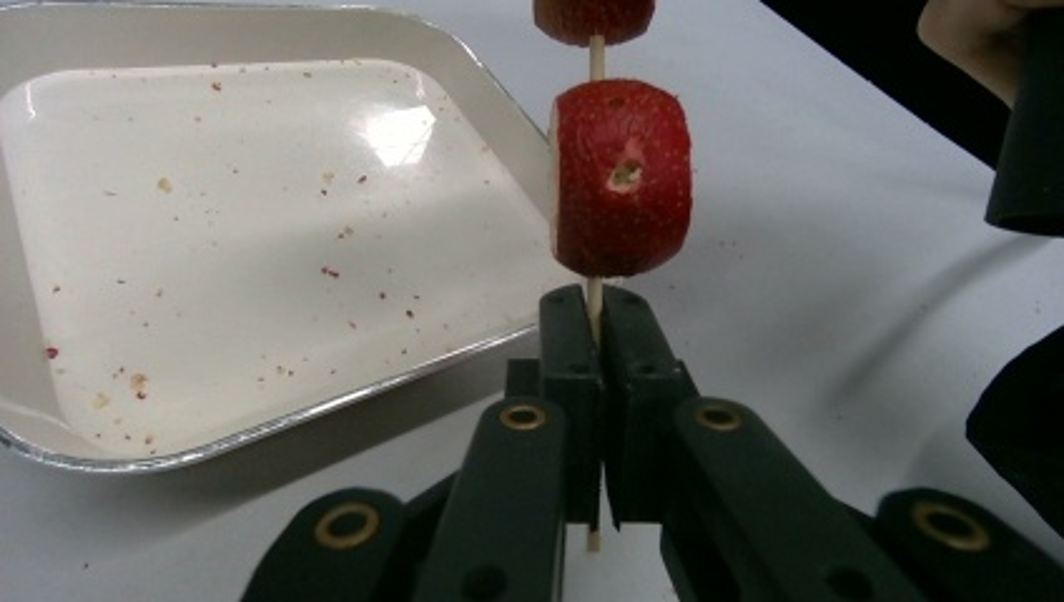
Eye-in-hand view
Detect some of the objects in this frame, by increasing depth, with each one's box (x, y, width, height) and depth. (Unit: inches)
1. red apple piece: [550, 78, 143, 198]; 3.4 in
2. white tray: [0, 5, 572, 467]; 5.6 in

